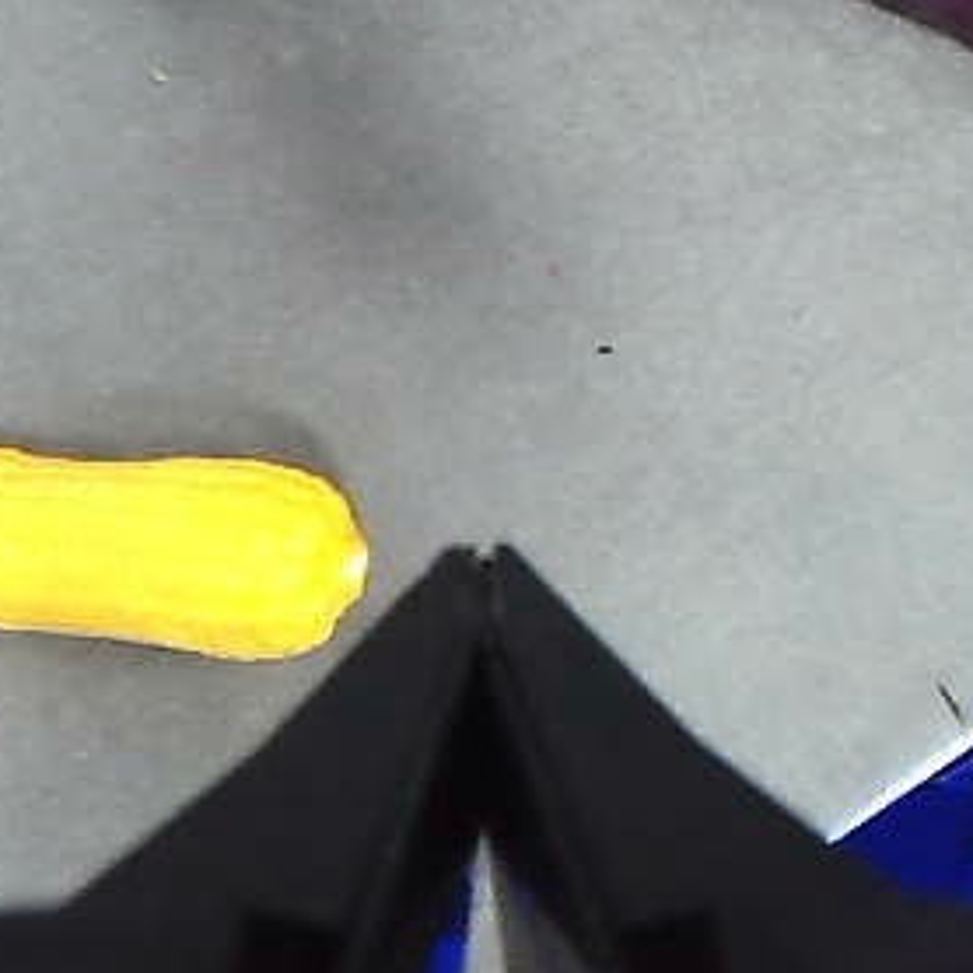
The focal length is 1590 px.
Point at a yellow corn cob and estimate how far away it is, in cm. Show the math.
Position in the image: (190, 554)
Endpoints: (79, 632), (87, 464)
Size in the image = √((87 - 79)² + (632 - 464)²) = 168 px
Real size ≈ 3.8 cm
Distance from the camera = focal length · real size / size in the image = 1590 · 3.8 / 168 = 36.0 cm
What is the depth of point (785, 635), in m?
0.381
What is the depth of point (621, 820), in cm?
8.6
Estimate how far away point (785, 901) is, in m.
0.078
